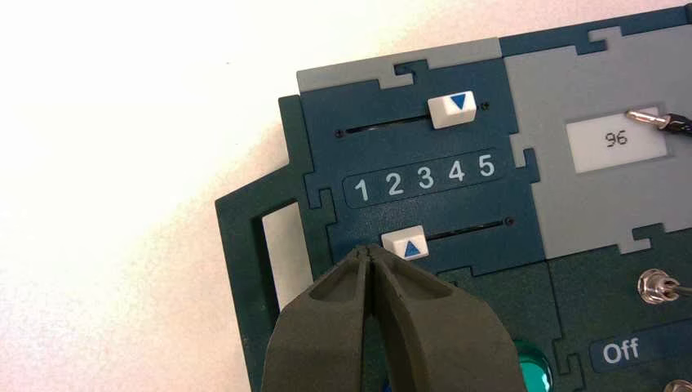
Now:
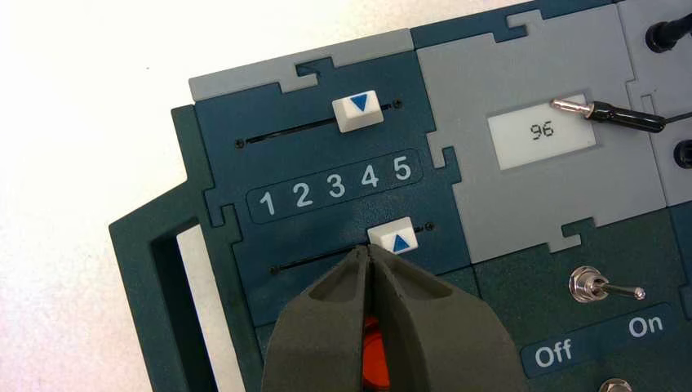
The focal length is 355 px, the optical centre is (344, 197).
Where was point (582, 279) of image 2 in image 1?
[652, 281]
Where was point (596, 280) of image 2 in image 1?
[666, 282]
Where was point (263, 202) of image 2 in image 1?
[358, 188]
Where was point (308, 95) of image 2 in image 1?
[404, 93]
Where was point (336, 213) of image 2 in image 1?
[424, 203]
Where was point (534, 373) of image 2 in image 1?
[601, 368]
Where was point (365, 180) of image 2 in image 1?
[452, 174]
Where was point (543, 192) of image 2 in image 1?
[615, 196]
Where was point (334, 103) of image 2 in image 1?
[431, 101]
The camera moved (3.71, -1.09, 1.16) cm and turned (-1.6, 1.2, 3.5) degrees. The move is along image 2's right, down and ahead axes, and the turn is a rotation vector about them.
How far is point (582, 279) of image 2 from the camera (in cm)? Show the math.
In image 1: (652, 281)
Lens distortion: small
Without the rotation = (652, 281) rotated by (1.6, -1.2, -3.5) degrees = (642, 251)
Parallax in x = 642 - 582 = 60 px
Pixels from centre = 642 - 344 = 298 px
Depth = (focal length · move right - pixels from centre · move ahead) / parallax = (355 · 3.71 - 298 · 1.16) / 60 = (1317.05 - 345.68) / 60 = 971.37 / 60 = 16.2 cm
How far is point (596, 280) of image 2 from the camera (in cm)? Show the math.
In image 1: (666, 282)
Lens distortion: small
Without the rotation = (666, 282) rotated by (1.6, -1.2, -3.5) degrees = (655, 251)
Parallax in x = 655 - 596 = 59 px
Pixels from centre = 655 - 344 = 311 px
Depth = (focal length · move right - pixels from centre · move ahead) / parallax = (355 · 3.71 - 311 · 1.16) / 59 = (1317.05 - 360.76) / 59 = 956.29 / 59 = 16.2 cm
